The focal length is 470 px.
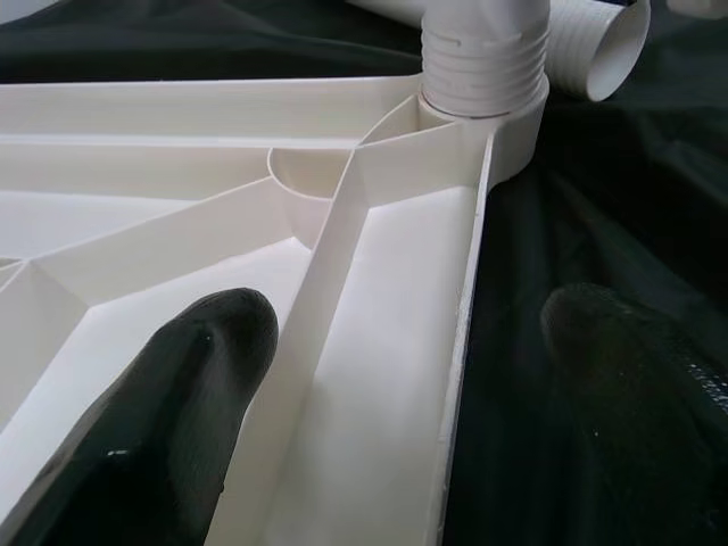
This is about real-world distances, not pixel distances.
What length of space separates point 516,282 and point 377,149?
80 millimetres

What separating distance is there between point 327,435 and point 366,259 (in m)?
0.074

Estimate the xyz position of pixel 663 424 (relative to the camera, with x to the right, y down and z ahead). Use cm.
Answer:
(4.2, 2.2, 6.5)

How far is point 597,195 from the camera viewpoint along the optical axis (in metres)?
0.182

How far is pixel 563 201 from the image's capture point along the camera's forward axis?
0.191 metres

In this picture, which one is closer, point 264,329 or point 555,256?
point 264,329

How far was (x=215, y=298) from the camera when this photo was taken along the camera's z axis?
0.302ft

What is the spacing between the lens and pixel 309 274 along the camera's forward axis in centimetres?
15.3

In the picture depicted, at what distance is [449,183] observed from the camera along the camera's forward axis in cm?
19.8

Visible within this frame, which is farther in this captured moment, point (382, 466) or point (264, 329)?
point (382, 466)

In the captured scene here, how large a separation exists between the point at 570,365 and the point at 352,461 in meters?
0.069

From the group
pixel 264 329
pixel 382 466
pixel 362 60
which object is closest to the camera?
pixel 264 329

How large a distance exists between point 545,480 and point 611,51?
0.190 m

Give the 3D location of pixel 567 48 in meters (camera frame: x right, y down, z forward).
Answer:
(0.089, -0.101, 0.206)

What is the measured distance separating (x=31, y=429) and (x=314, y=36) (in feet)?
0.831

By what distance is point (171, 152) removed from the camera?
0.716 feet

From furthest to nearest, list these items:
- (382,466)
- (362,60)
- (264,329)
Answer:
1. (362,60)
2. (382,466)
3. (264,329)

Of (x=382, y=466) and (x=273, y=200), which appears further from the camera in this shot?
(x=273, y=200)

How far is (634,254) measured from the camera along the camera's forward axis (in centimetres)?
16.6

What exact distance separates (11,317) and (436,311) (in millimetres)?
156

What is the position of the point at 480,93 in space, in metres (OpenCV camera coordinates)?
(0.042, -0.068, 0.174)

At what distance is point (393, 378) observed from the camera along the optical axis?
5.87 inches

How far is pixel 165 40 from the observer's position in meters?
0.315
